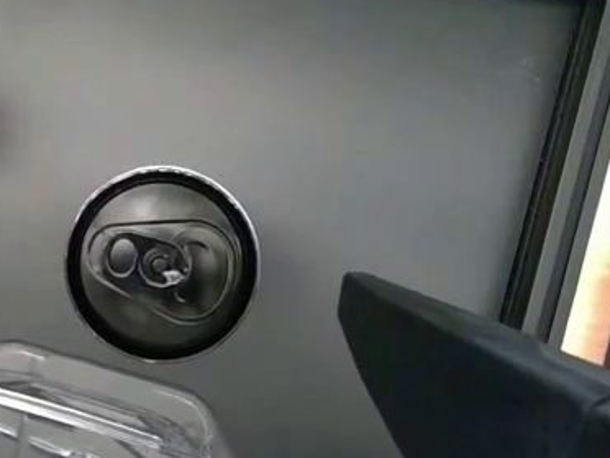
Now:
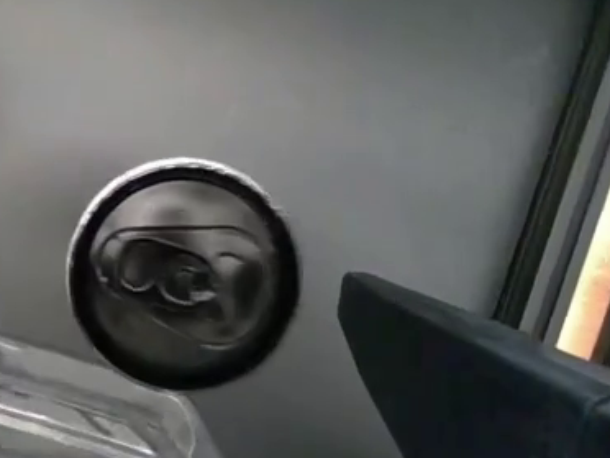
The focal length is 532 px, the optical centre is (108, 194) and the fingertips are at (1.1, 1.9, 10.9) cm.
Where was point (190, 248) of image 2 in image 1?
[164, 239]
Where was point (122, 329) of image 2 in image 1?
[111, 311]
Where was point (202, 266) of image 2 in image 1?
[174, 254]
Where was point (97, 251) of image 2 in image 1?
[87, 245]
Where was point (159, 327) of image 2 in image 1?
[141, 307]
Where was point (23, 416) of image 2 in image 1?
[42, 405]
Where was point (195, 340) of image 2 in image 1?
[172, 318]
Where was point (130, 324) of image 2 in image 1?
[119, 302]
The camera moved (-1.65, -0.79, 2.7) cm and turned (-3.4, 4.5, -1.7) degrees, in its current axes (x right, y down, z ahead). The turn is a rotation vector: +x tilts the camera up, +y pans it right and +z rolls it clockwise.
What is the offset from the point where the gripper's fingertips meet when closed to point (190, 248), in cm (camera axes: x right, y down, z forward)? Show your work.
Same point in image 1: (164, 239)
Lens distortion: small
Corrected for the turn = (164, 239) rotated by (3.4, -4.5, 1.7) degrees = (121, 208)
Shift in x = 121 - 190 = -69 px
Pixels from centre = 121 - 108 = 13 px
Depth = (focal length × move right - pixels from centre × move ahead) / shift = (532 × (-1.65) - 13 × 2.7) / (-69) = (-877.8 - 35.1) / (-69) = -912.9 / (-69) = 13.2 cm
Right of the camera = (x - centre x) × depth / focal length = (190 - 108) × 13.2 / 532 = 2.0 cm
Down from the camera = (y - centre y) × depth / focal length = (248 - 194) × 13.2 / 532 = 1.3 cm
From the fingertips = (right, down, depth) - fingertips = (2.0, 1.3, 13.2) - (1.1, 1.9, 10.9) = (0.9, -0.6, 2.3) cm
Between the fingers? no
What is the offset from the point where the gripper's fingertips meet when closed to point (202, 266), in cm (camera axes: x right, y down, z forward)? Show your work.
Same point in image 1: (174, 254)
Lens distortion: small
Corrected for the turn = (174, 254) rotated by (3.4, -4.5, 1.7) degrees = (130, 223)
Shift in x = 130 - 202 = -72 px
Pixels from centre = 130 - 108 = 22 px
Depth = (focal length × move right - pixels from centre × move ahead) / shift = (532 × (-1.65) - 22 × 2.7) / (-72) = (-877.8 - 59.4) / (-72) = -937.2 / (-72) = 13.0 cm
Right of the camera = (x - centre x) × depth / focal length = (202 - 108) × 13.0 / 532 = 2.3 cm
Down from the camera = (y - centre y) × depth / focal length = (266 - 194) × 13.0 / 532 = 1.8 cm
From the fingertips = (right, down, depth) - fingertips = (2.3, 1.8, 13.0) - (1.1, 1.9, 10.9) = (1.2, -0.1, 2.1) cm
Between the fingers? no
